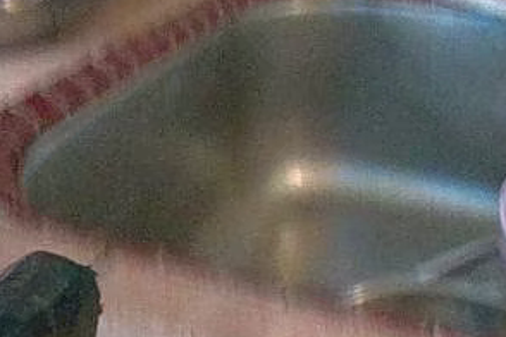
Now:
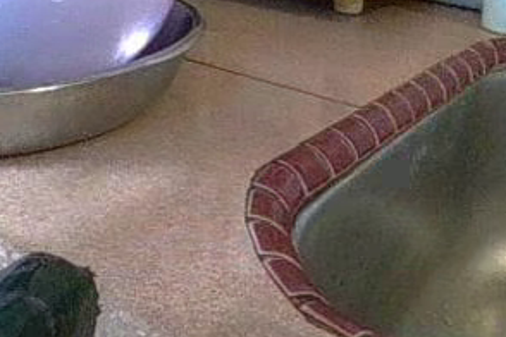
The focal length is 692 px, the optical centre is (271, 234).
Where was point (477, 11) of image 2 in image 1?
out of view
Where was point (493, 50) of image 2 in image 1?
out of view
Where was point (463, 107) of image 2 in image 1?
[218, 45]
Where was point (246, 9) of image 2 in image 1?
out of view
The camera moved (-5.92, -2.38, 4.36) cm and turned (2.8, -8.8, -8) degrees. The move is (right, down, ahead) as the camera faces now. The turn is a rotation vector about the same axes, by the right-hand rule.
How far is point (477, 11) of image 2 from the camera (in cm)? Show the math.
Match in image 1: out of view, so can't triangulate
Estimated depth ≈ 47.2 cm
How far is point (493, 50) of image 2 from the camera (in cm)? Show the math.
Match in image 1: out of view, so can't triangulate
Estimated depth ≈ 41.1 cm
